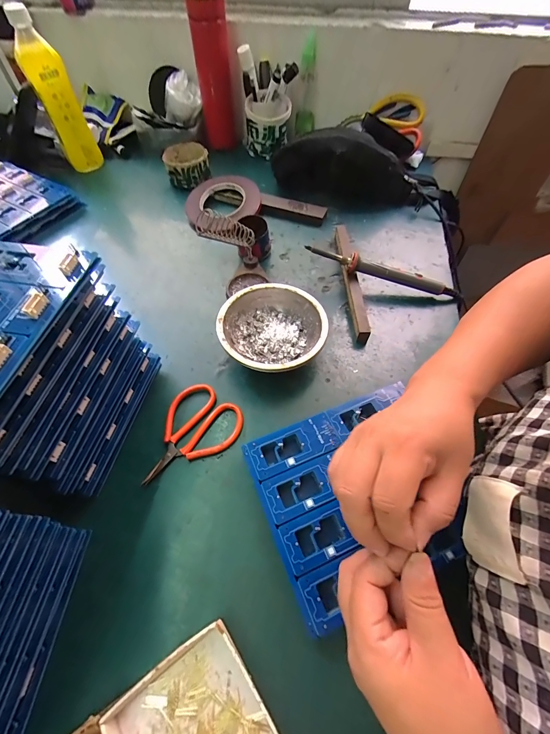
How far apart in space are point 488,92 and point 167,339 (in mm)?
682

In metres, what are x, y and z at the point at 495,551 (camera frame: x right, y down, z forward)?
(0.142, 0.119, 0.199)

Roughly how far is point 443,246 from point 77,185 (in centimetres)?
72.7

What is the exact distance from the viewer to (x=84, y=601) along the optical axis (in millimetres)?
271

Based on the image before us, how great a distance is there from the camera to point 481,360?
247mm

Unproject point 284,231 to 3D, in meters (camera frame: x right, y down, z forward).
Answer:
(0.017, -0.233, 0.532)

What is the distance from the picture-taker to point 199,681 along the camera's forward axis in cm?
23.5

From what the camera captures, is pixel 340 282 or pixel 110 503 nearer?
pixel 110 503

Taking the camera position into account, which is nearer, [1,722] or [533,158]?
[1,722]

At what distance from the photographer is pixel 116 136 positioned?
2.179ft

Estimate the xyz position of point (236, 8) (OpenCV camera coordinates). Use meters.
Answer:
(-0.067, -0.625, 0.539)

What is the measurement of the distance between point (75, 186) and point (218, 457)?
0.675 metres

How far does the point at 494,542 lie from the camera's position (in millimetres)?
201

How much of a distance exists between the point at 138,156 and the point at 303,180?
361 mm

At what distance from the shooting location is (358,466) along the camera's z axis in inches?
7.72

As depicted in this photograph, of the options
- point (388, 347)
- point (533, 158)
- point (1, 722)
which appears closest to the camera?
point (1, 722)

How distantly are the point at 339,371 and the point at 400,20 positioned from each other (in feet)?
1.894

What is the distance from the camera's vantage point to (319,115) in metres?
0.697

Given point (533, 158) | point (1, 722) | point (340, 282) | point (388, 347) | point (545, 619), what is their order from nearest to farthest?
point (545, 619) < point (1, 722) < point (388, 347) < point (340, 282) < point (533, 158)

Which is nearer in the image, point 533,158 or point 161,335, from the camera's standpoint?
point 161,335

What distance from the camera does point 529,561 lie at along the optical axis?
0.603 ft

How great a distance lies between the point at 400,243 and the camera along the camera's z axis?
1.685 ft

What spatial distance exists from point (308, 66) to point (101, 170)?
45.1 centimetres
